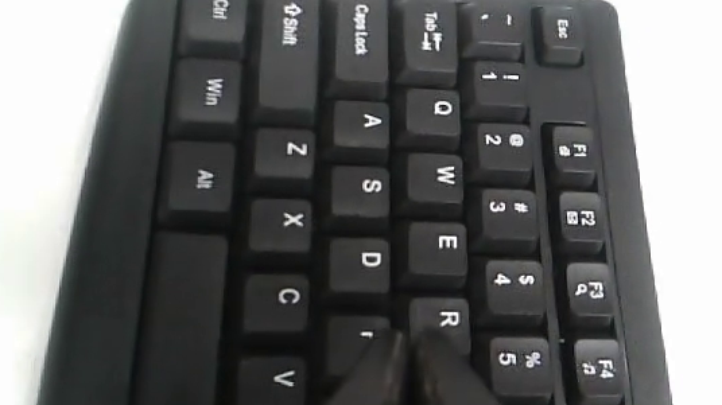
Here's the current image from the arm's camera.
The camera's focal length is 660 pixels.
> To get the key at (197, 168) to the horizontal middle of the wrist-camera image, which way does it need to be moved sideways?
Right.
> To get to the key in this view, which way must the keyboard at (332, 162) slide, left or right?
Left.
